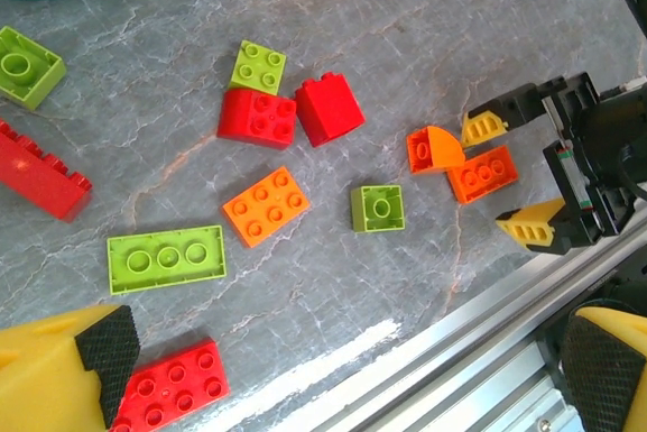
From the camera's perspective, if the gripper moves sideways to knock the red plastic brick at <34, 174> aside, is the gripper side farthest from the red plastic brick at <34, 174> its right or left?
Answer: Right.
Mirror the photo across its vertical centre line. From the red plastic brick at <34, 174>, which way is the red lego at <329, 109> now, left or right?
Answer: Left.
